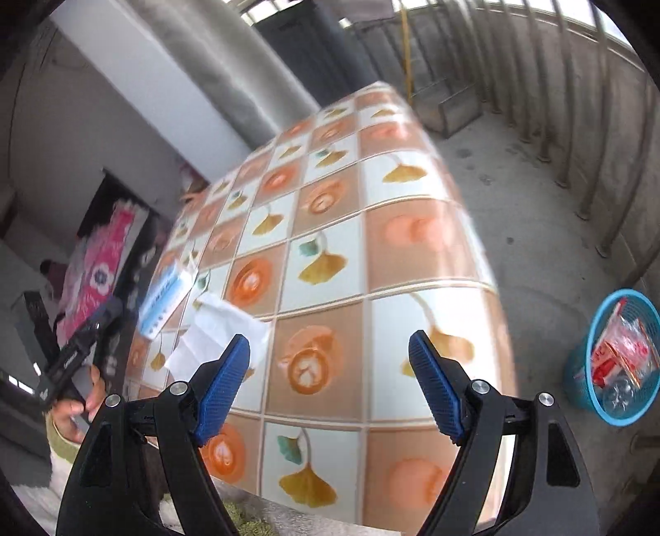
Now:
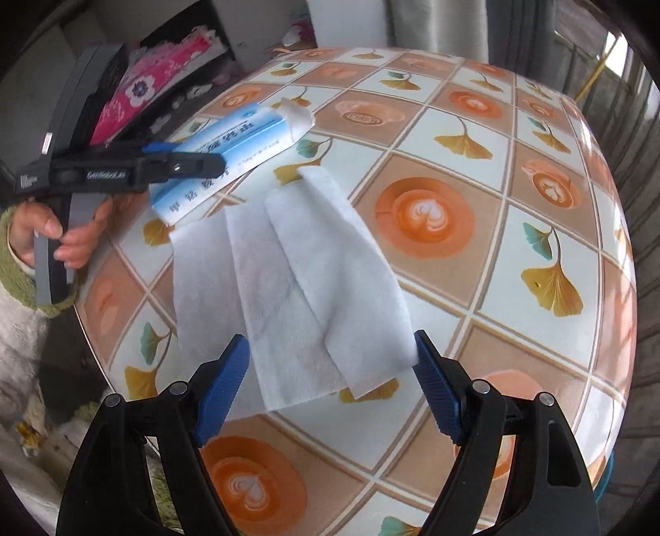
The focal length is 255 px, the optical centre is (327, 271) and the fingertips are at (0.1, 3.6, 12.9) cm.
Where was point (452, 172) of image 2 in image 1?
[261, 248]
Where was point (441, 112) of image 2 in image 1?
[257, 208]
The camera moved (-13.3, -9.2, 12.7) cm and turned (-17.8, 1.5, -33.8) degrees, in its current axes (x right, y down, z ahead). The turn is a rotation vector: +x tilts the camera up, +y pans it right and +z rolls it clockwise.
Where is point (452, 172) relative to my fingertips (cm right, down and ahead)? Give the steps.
Same point in image 1: (261, 248)
Lens distortion: too large to triangulate
Estimated depth ≈ 17.0 cm
Right of the camera ≈ 9.8 cm
Down from the camera ≈ -7.7 cm
From the fingertips = (right, down, depth) - fingertips = (9.8, -7.7, 17.0) - (0.1, 3.6, 12.9) = (9.7, -11.3, 4.1) cm
Between the fingers? no
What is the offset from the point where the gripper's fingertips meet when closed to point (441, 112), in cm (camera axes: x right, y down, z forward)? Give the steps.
Same point in image 1: (257, 208)
Lens distortion: too large to triangulate
Estimated depth ≈ 21.0 cm
Right of the camera ≈ 12.1 cm
Down from the camera ≈ -16.8 cm
From the fingertips = (right, down, depth) - fingertips = (12.1, -16.8, 21.0) - (0.1, 3.6, 12.9) = (12.0, -20.4, 8.1) cm
Between the fingers? no
